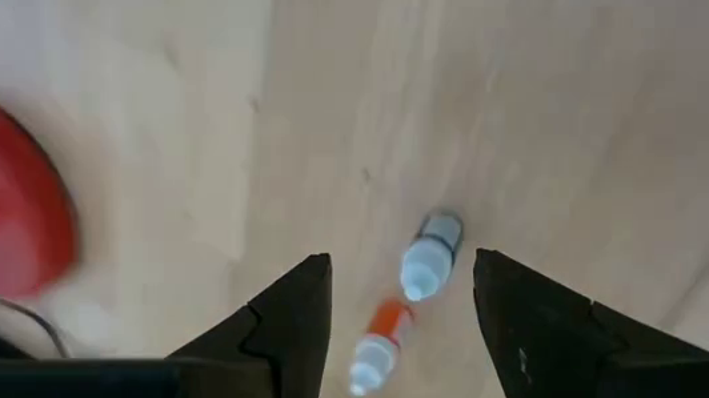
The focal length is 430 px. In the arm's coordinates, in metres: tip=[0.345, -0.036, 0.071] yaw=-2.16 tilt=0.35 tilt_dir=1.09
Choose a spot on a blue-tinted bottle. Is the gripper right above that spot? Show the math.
Blue-tinted bottle: at (432, 258)
Going straight down, the gripper lands at: (447, 169)
Gap right in the picture ≈ 0.002 m
Gap up in the picture ≈ -0.023 m
Picture right, in the arm's axes = (cos(yaw), sin(yaw)) = (cos(-2.16), sin(-2.16)) = (-0.556, -0.831)
Picture up, in the arm's axes = (-sin(yaw), cos(yaw)) = (0.831, -0.556)
Move = gap right × picture right + gap up × picture up = 0.002 × (-0.556, -0.831) + (-0.023) × (0.831, -0.556) = (-0.020, 0.011) m
New position = tip + move = (0.345, -0.036) + (-0.020, 0.011) = (0.325, -0.025) m
Length of the move = √((-0.020)² + 0.011²) = 0.023 m
Lined up (within 0.02 m)? 0.023 ≥ 0.02, so no
